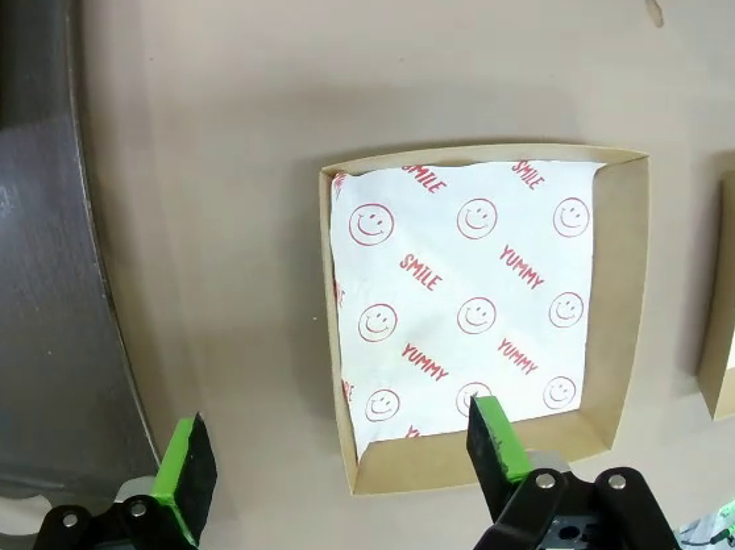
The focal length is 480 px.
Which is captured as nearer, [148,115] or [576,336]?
[148,115]

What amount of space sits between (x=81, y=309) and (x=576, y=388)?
0.810 feet

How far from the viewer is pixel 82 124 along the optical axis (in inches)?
6.79

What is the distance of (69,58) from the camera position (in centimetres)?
16.0

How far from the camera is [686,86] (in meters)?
0.186

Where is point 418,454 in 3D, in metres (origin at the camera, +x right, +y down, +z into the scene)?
(0.025, 0.087, 0.219)

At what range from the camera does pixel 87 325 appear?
195 millimetres

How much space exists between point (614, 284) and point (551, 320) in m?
0.035

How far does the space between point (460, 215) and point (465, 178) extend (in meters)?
0.016

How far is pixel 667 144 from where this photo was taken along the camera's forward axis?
0.636 ft

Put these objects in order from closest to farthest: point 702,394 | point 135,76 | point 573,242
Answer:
point 135,76 < point 573,242 < point 702,394

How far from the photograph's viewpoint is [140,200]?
0.185 meters

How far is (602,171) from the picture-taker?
19.3cm

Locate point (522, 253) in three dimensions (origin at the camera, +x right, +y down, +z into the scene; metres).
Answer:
(0.069, -0.009, 0.204)

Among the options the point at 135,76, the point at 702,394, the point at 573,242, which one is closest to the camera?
the point at 135,76

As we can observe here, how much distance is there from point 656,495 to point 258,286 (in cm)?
29.8

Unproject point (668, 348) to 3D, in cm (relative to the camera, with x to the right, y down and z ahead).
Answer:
(16.8, 4.1, 22.7)

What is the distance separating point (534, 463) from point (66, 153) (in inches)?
8.09

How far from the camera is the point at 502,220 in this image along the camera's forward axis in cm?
19.9

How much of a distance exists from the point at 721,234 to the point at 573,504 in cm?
20.2

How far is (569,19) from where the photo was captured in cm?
17.5

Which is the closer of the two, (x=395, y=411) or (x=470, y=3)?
(x=470, y=3)
